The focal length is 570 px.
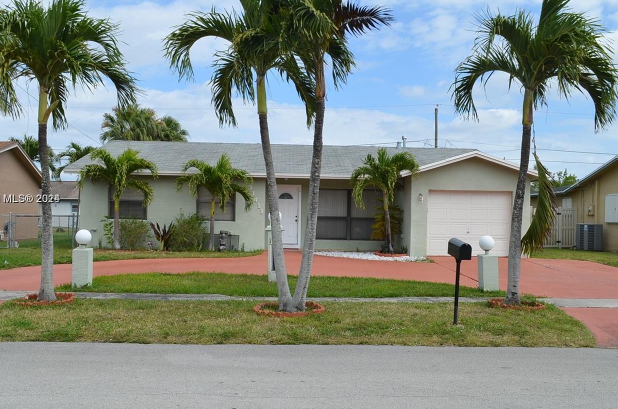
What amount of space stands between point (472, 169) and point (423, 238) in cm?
259

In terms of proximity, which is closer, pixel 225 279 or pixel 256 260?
pixel 225 279

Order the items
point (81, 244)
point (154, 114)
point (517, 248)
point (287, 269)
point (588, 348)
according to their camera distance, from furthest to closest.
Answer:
point (154, 114)
point (287, 269)
point (81, 244)
point (517, 248)
point (588, 348)

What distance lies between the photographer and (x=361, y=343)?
733 centimetres

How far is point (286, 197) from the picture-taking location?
19.4 m

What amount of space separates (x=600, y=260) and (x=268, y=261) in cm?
1160

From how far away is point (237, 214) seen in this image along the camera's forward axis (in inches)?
731

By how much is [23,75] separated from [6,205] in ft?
59.0

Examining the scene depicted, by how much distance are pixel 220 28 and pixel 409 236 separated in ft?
34.5

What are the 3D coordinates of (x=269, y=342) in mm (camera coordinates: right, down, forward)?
(-508, 1754, 7269)

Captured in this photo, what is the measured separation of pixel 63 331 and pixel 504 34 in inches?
311

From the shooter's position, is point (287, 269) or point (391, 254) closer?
point (287, 269)

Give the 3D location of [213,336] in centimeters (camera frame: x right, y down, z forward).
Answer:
(-125, 172, 745)

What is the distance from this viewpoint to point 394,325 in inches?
317

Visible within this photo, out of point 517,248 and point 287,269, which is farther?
point 287,269

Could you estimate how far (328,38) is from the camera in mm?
8314

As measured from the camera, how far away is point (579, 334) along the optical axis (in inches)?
312

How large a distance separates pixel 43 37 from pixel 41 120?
4.23ft

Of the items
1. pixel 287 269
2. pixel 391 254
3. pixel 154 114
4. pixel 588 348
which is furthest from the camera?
pixel 154 114

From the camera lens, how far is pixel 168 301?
30.8ft

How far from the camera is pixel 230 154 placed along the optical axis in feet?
69.7

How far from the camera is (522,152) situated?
928cm

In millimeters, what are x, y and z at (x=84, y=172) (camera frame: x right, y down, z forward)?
(-7013, -991, 17664)
